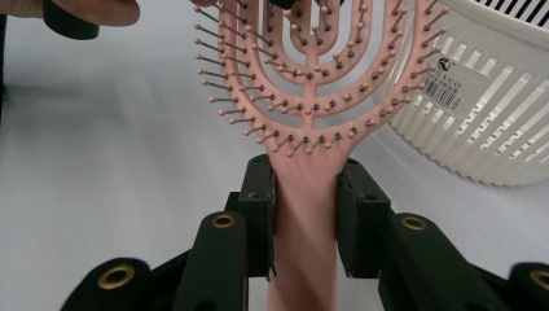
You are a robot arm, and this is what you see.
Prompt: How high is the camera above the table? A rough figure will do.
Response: About 0.16m

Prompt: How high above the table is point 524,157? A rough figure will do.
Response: About 0.03m

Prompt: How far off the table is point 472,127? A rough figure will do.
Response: About 0.04m

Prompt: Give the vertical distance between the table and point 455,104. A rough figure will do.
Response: About 0.05m

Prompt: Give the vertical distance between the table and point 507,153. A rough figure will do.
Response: About 0.03m

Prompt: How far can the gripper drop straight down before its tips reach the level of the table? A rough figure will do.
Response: About 0.07m

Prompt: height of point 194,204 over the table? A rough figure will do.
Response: About 0.00m

